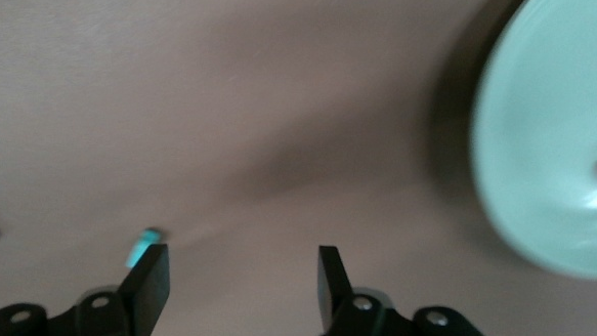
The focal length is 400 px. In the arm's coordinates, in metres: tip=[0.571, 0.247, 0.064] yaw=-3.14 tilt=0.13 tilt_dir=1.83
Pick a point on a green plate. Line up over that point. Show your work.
Green plate: pixel (534, 121)
Spot straight below the gripper: (248, 194)
Offset right in the picture ≈ 0.161 m
Offset up in the picture ≈ 0.043 m
Picture right, in the arm's axes = (cos(yaw), sin(yaw)) = (cos(-3.14), sin(-3.14)) = (-1.000, -0.002)
Picture up, in the arm's axes = (-sin(yaw), cos(yaw)) = (0.002, -1.000)
Move = offset right · picture right + offset up · picture up = 0.161 · (-1.000, -0.002) + 0.043 · (0.002, -1.000) = (-0.161, -0.043) m
Target = tip + move = (0.571, 0.247) + (-0.161, -0.043) = (0.410, 0.204) m
Distance to move = √((-0.161)² + (-0.043)²) = 0.167 m
Lined up before moving (within 0.02 m)? 0.167 ≥ 0.02, so no
